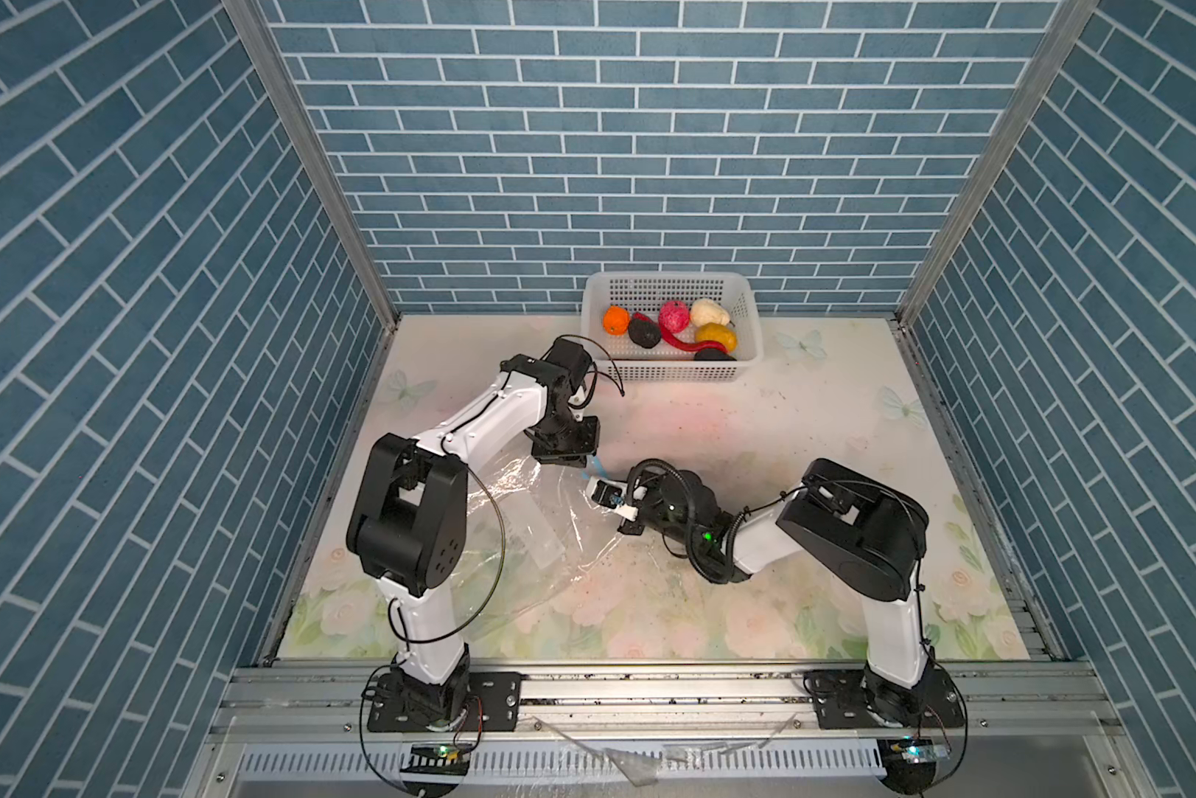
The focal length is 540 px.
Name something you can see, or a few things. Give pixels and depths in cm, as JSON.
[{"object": "white plastic mesh basket", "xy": [615, 357], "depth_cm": 116.3}, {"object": "clear zip top bag", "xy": [539, 527], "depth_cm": 91.0}, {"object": "orange toy fruit", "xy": [615, 320], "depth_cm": 116.0}, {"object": "pink toy fruit", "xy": [674, 315], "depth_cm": 115.8}, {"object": "aluminium front rail", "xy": [250, 703], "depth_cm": 76.6}, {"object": "yellow toy fruit", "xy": [707, 332], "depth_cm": 113.4}]
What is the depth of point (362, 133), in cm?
93.9
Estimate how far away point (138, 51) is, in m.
0.627
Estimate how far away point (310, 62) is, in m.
0.850
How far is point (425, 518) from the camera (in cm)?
49.0
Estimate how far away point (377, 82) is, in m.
0.875
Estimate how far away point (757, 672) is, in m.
0.789
